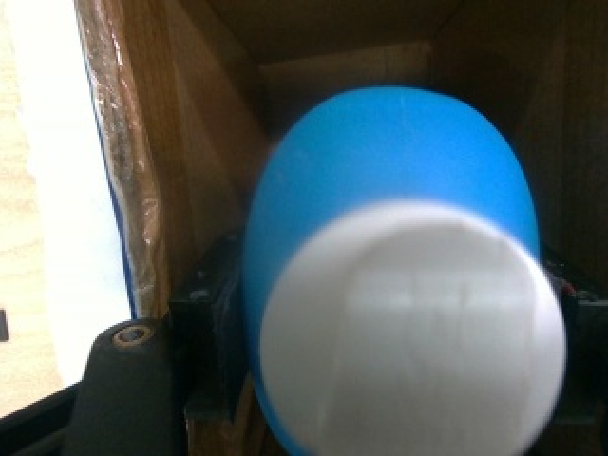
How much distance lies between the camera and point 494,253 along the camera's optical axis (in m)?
0.059

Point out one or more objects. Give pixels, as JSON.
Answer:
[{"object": "blue bottle", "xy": [386, 160]}]

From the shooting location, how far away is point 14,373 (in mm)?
283

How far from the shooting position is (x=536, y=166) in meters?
0.107

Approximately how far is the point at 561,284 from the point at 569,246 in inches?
0.54

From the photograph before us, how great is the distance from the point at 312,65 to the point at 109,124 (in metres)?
0.174

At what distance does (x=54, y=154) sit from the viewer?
0.248 meters

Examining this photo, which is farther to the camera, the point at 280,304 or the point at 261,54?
the point at 261,54

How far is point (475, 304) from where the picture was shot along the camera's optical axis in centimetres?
5.9

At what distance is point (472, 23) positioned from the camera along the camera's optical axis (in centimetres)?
15.1

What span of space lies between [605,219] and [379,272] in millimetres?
57

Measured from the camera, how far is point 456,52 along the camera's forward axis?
16.9cm

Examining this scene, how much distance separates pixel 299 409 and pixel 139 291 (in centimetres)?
3.3

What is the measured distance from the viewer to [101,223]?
0.827ft

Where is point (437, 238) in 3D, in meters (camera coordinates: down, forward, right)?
(0.002, 0.060, 0.020)

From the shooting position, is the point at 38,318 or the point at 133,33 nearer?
the point at 133,33

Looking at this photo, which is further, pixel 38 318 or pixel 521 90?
pixel 38 318

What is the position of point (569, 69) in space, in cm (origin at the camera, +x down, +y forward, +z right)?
(-3.7, 9.1, 6.1)
